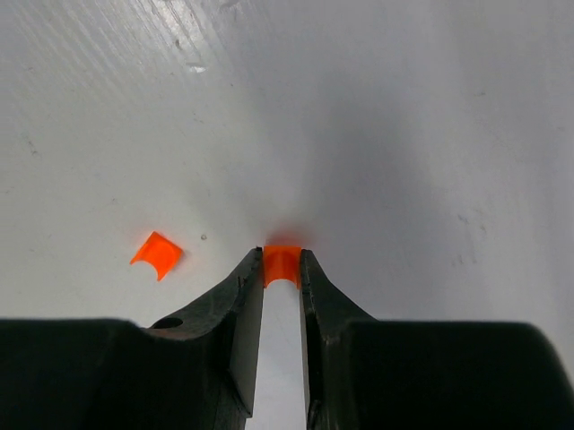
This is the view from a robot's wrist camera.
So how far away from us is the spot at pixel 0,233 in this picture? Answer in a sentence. The distance between the camera and the spot at pixel 0,233 comes out to 16.4 centimeters.
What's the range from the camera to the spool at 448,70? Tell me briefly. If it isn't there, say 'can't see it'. can't see it
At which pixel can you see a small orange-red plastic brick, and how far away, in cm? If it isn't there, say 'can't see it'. 281,263, 12.6 centimeters
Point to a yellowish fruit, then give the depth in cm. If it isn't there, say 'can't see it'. can't see it
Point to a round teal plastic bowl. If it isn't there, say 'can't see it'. can't see it
